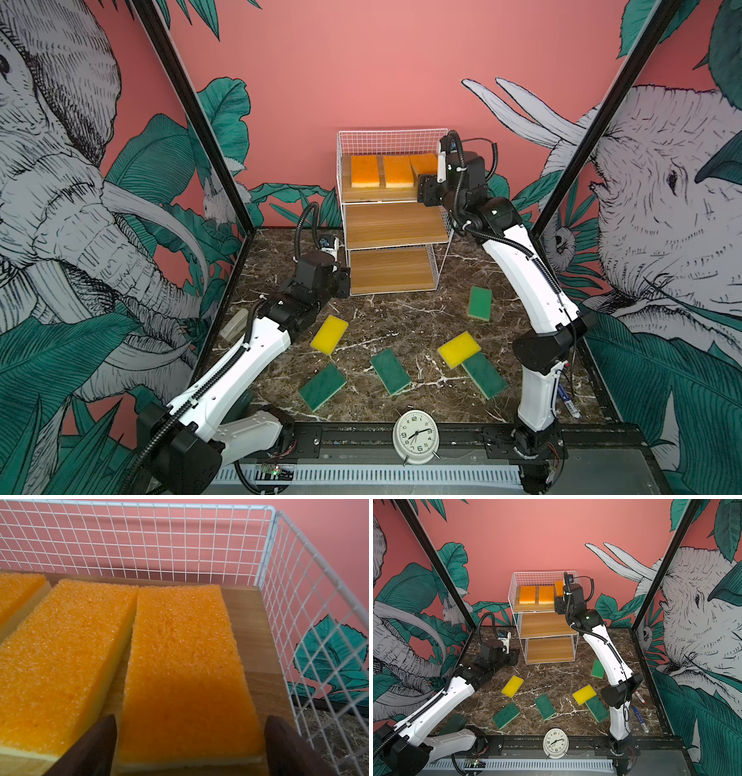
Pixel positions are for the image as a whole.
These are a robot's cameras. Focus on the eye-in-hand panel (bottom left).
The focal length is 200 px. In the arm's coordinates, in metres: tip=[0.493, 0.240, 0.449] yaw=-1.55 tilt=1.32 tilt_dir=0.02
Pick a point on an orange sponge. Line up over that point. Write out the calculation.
Orange sponge: at (184, 661)
Spot straight below the gripper: (186, 728)
Offset right in the picture ≈ -0.001 m
Offset up in the picture ≈ 0.031 m
Picture right, in the arm's axes = (cos(yaw), sin(yaw)) = (cos(-1.55), sin(-1.55)) = (0.021, -1.000)
Picture up, in the arm's axes = (-sin(yaw), cos(yaw)) = (1.000, 0.021)
Move = offset right * picture right + offset up * picture up = -0.001 * (0.021, -1.000) + 0.031 * (1.000, 0.021) = (0.031, 0.002) m
Goal = tip + move = (0.493, 0.240) + (0.031, 0.002) = (0.524, 0.242) m
Distance to move = sqrt(0.031^2 + 0.002^2) = 0.031 m
Lined up before the move (within 0.02 m)? 0.031 >= 0.02, so no
